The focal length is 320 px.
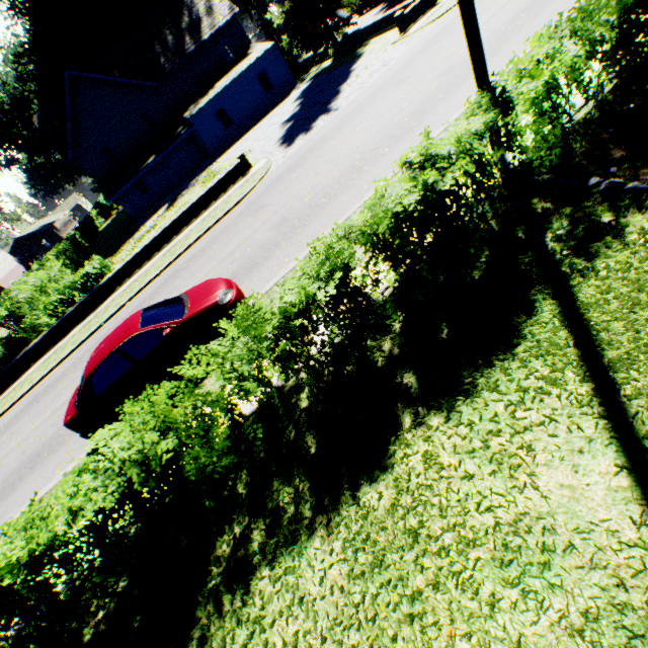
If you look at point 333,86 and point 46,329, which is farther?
point 333,86

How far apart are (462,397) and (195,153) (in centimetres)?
3805

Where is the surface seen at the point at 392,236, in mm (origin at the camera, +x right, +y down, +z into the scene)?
(909, -1165, 4309)

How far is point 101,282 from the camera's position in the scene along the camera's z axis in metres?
17.4

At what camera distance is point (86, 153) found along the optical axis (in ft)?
98.2

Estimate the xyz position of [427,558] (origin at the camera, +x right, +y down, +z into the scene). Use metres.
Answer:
(1.03, 2.34, 3.23)

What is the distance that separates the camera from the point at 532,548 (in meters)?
2.88

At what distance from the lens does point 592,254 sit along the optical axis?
4238 mm

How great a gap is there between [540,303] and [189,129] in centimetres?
3289

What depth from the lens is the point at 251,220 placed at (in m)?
12.8

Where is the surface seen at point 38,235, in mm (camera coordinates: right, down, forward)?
(-59214, -18406, 67312)

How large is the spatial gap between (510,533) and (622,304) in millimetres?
2795

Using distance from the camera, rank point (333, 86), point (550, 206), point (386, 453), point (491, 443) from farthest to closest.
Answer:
point (333, 86), point (550, 206), point (386, 453), point (491, 443)

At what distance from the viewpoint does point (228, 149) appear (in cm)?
2861

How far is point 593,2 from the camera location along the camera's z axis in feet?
15.0

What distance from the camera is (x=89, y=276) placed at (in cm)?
1759

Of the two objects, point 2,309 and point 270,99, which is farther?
point 270,99

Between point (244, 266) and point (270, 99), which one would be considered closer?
point (244, 266)

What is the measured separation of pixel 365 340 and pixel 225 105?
107ft

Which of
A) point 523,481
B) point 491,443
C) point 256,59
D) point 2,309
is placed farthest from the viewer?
point 256,59

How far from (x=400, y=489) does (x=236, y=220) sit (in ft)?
42.5

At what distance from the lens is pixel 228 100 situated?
28.8m

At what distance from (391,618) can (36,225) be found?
331 ft
